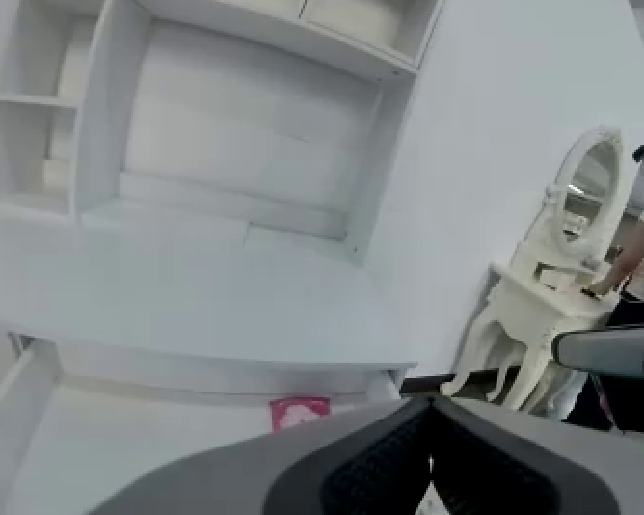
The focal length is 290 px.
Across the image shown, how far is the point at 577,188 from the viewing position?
3.553 ft

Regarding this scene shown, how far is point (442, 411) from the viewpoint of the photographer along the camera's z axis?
8.5 cm

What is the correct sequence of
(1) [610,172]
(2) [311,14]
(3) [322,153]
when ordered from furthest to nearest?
(1) [610,172]
(3) [322,153]
(2) [311,14]

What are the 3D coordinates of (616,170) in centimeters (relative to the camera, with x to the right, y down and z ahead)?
(154.0, -49.8, 100.3)

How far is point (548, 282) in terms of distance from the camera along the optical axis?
96.9 centimetres

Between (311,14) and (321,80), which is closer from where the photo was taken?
(311,14)

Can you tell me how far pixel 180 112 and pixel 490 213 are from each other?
1.14 metres

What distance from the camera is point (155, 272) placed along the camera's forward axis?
1.759ft

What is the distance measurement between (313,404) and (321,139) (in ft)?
2.33

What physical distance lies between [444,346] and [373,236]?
2.844 feet

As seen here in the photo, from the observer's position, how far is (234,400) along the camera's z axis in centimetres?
47.7

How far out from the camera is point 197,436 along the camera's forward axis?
15.71 inches

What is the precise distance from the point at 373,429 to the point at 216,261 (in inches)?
23.78

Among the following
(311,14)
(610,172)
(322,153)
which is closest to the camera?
(311,14)

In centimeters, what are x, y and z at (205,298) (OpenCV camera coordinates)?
(-19.5, 6.6, 50.2)

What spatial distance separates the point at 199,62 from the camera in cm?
74.7

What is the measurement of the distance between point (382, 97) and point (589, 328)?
1.18m

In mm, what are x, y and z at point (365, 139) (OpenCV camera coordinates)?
(120, -368, 875)

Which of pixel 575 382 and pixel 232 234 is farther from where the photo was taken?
pixel 575 382

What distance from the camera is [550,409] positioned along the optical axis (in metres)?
1.22

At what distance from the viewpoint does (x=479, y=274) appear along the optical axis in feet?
3.81

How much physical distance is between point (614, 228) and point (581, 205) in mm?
399

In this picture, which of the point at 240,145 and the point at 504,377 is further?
the point at 504,377
